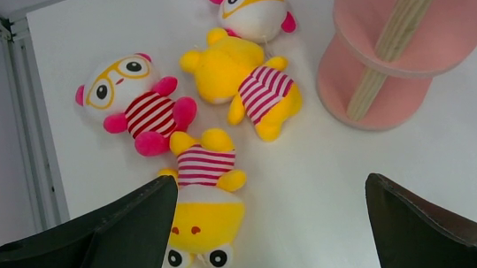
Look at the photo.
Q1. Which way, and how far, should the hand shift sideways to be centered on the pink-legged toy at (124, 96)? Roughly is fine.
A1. 0.22 m to the left

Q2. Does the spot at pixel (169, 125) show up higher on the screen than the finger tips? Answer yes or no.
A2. Yes

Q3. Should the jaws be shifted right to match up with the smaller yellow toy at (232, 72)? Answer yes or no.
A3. No

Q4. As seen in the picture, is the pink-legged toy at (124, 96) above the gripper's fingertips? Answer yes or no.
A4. Yes

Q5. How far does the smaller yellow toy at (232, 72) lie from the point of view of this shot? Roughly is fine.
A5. 0.52 m

